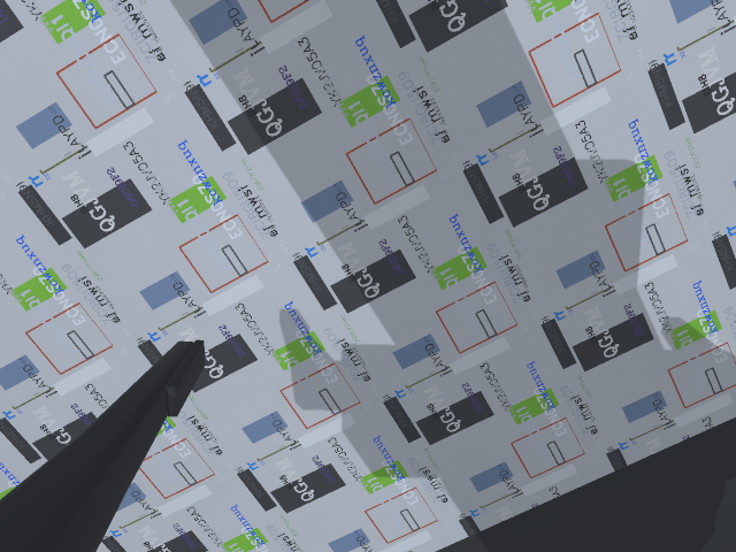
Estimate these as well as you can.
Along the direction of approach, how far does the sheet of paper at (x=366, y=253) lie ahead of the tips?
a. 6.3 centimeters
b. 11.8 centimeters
a
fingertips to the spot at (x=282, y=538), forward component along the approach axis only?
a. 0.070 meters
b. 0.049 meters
a
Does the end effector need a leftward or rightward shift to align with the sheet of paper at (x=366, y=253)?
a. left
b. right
a
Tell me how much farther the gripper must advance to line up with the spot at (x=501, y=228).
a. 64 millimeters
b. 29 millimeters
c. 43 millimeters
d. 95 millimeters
a
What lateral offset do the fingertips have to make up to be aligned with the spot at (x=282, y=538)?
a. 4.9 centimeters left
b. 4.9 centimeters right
a
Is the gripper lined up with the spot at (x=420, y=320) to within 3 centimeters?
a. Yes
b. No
a
